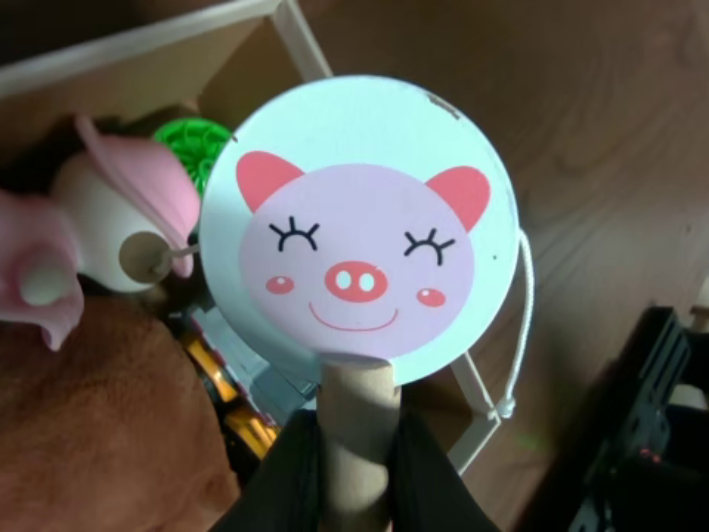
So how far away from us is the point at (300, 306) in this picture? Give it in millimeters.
approximately 88 mm
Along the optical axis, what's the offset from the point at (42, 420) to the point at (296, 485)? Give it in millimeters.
approximately -60 mm
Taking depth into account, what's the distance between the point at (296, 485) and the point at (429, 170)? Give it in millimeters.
approximately 52 mm
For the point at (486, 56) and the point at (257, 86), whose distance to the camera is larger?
the point at (486, 56)
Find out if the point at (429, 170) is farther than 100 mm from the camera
no
